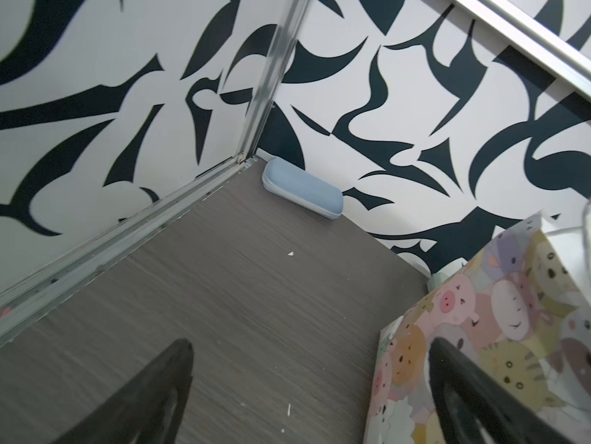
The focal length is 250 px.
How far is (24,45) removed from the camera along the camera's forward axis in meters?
0.180

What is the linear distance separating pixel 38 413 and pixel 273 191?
366 mm

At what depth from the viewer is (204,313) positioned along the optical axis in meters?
0.299

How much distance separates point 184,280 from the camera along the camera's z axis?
12.36 inches

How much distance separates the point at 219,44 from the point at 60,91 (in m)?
0.202

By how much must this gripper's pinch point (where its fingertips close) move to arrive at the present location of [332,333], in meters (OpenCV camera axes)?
(0.051, 0.101, 0.263)

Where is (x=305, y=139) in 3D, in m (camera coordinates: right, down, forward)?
(0.025, -0.174, 0.550)

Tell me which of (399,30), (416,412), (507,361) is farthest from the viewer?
(399,30)

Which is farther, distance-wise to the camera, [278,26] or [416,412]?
[278,26]

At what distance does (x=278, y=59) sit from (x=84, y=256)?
1.422ft

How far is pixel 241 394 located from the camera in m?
0.265

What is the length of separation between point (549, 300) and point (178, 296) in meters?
0.340

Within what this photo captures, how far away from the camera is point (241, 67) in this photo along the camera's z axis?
0.415 metres

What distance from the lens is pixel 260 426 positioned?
0.256 m

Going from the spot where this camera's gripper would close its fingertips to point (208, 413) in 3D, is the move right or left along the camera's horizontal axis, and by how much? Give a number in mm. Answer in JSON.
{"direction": "left", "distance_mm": 85}

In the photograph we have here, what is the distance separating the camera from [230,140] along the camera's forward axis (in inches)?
21.20

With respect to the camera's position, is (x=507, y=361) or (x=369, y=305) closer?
(x=507, y=361)

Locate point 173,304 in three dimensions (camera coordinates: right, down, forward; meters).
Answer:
(-0.137, 0.086, 0.291)

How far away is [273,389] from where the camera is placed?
28.2 centimetres

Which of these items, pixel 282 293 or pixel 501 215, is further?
pixel 501 215

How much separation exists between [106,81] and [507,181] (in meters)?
0.627

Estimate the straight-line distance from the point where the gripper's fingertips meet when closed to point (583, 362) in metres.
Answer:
0.166

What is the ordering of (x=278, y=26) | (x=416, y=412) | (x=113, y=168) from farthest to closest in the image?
1. (x=278, y=26)
2. (x=113, y=168)
3. (x=416, y=412)

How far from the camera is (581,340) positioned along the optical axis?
13.6 cm

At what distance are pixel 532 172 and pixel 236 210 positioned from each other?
1.770 feet

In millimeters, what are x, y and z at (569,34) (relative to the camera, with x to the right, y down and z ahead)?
(400, -255, 330)

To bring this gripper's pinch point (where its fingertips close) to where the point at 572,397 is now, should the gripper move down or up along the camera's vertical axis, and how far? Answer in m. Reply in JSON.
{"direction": "down", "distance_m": 0.047}
